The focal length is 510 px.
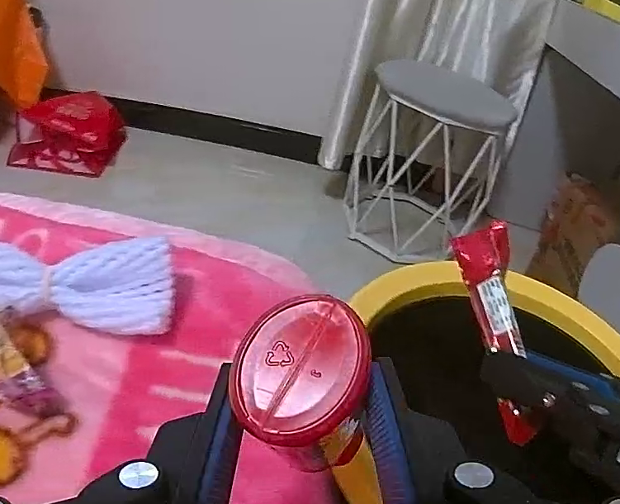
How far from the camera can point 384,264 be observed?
1.257 m

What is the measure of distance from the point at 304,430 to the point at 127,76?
5.254 ft

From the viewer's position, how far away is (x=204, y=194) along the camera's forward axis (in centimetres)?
136.3

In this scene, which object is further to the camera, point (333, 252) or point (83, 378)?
point (333, 252)

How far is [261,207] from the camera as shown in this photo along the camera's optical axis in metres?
1.369

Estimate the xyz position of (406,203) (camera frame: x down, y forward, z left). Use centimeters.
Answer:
(-14.3, 147.7, -28.4)

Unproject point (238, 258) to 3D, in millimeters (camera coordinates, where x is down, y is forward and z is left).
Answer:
(5, 384, 54)

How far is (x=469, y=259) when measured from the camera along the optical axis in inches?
9.17

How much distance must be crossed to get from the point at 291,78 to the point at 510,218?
0.811 metres

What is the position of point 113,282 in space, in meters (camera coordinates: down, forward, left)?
(0.018, 0.291, 0.118)

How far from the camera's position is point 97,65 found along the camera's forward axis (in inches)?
57.18

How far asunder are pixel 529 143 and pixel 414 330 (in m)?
1.218

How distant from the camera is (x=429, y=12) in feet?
3.910

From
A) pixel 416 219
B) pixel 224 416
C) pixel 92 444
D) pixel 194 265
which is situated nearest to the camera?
pixel 224 416

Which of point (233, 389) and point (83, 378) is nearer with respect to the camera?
point (233, 389)

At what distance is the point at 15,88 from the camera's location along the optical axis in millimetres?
1254

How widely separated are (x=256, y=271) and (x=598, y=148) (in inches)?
54.05

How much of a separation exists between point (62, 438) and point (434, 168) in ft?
4.298

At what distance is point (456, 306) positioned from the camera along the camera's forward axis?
38.4 cm

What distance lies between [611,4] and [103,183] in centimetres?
139.8

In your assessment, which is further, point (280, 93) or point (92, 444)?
point (280, 93)

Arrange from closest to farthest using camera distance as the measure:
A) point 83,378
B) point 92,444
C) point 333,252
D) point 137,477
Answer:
point 137,477, point 92,444, point 83,378, point 333,252

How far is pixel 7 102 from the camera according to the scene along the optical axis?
51.43 inches
